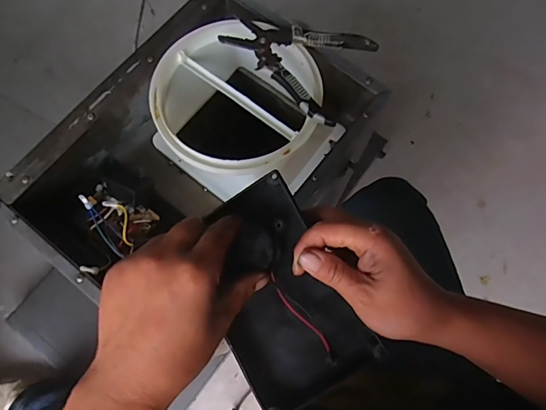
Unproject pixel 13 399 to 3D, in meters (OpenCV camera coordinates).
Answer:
(-0.542, 0.405, 0.876)

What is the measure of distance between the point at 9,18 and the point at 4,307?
34.85 inches

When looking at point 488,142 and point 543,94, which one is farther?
point 543,94

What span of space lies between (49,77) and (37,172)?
3.013 ft

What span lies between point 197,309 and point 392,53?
1.065 m

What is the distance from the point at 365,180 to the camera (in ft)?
3.575

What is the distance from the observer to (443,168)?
1097 millimetres

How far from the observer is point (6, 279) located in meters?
1.031

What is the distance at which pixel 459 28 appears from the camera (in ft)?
4.482

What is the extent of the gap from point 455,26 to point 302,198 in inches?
48.36

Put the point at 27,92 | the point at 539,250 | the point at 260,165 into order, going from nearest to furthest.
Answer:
the point at 260,165
the point at 539,250
the point at 27,92

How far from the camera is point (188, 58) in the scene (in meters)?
0.516

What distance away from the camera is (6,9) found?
129.7cm

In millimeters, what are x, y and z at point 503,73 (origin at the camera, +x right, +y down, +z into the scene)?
(725, -413, 1319)

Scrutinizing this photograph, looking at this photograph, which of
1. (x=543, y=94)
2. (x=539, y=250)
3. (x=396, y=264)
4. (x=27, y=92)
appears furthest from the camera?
(x=543, y=94)

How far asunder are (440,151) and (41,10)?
127.0cm

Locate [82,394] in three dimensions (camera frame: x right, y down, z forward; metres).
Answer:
(-0.107, 0.107, 0.237)

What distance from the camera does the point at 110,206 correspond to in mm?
470

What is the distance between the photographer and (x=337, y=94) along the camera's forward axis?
0.566 meters

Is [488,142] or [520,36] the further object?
[520,36]

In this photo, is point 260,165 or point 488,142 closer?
point 260,165

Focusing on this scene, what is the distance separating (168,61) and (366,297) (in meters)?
0.375

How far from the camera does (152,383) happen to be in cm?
23.7
